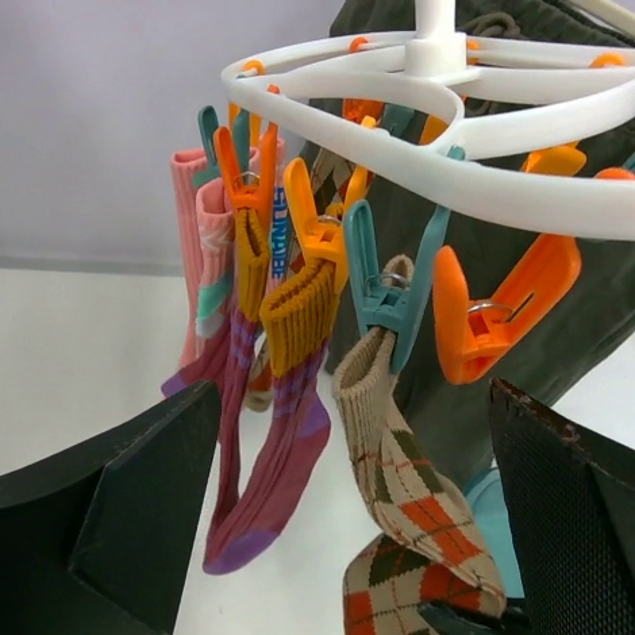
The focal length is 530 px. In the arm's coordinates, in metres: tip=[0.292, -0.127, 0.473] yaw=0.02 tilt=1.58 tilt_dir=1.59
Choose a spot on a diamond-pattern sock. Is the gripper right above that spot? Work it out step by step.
Diamond-pattern sock: at (412, 501)
Going straight down, the gripper lands: below the image
Offset right in the image ≈ 0.049 m
Offset up in the image ≈ 0.006 m
Image right, in the arm's axes = (cos(yaw), sin(yaw)) = (cos(0.02), sin(0.02)) = (1.000, 0.020)
Image up, in the arm's axes = (-sin(yaw), cos(yaw)) = (-0.020, 1.000)
Move = offset right × image right + offset up × image up = 0.049 × (1.000, 0.020) + 0.006 × (-0.020, 1.000) = (0.049, 0.007) m
New position = tip + move = (0.292, -0.127) + (0.049, 0.007) = (0.341, -0.120) m
Distance to move = √(0.049² + 0.007²) = 0.049 m
Lined up (within 0.02 m)? 0.049 ≥ 0.02, so no
